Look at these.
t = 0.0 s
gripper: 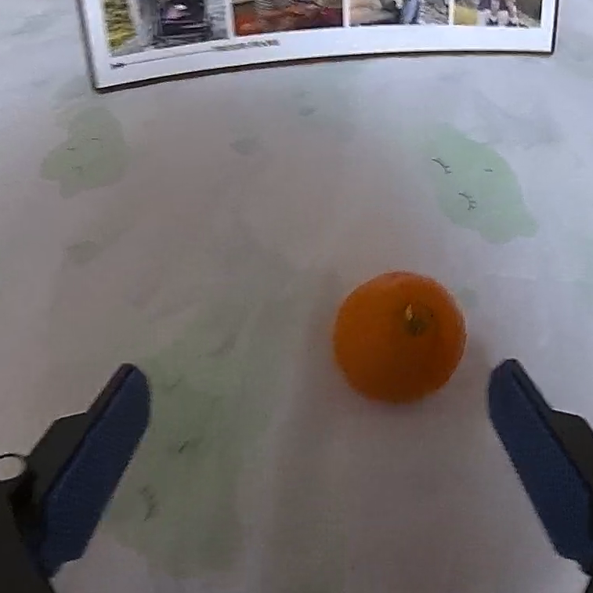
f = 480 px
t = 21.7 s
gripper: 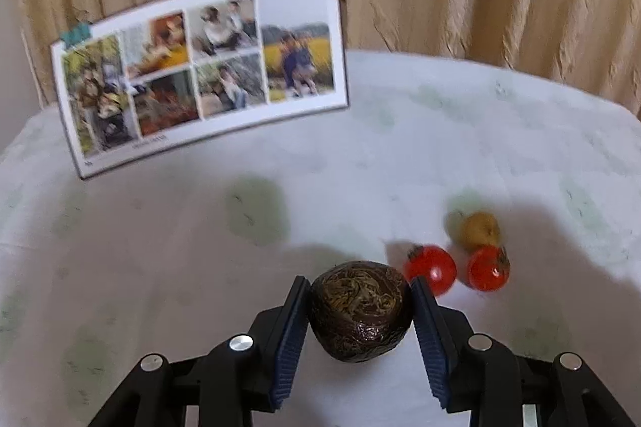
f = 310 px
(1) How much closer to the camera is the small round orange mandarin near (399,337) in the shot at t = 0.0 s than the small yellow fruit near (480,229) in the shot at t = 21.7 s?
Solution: 5.5 cm
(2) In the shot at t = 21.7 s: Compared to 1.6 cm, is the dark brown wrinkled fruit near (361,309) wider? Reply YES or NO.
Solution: YES
